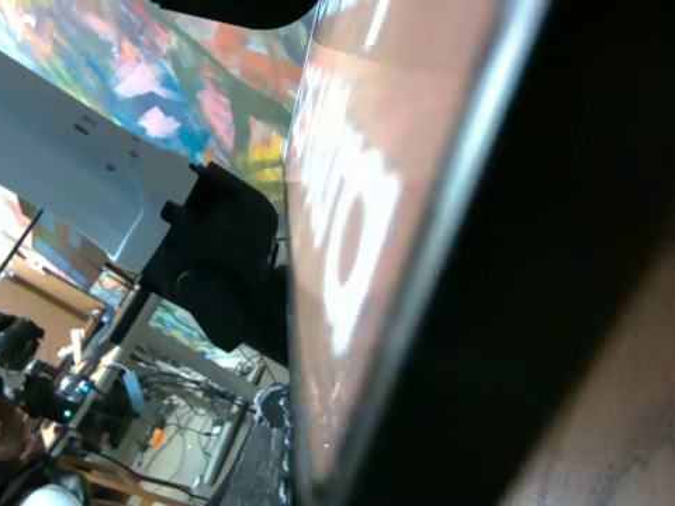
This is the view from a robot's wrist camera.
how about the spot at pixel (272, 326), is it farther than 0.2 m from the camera yep
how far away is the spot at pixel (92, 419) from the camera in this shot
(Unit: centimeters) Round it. 117 cm
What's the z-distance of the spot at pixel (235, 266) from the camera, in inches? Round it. 11 in
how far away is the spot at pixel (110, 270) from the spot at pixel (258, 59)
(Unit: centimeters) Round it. 159 cm
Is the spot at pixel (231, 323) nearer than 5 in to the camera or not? nope
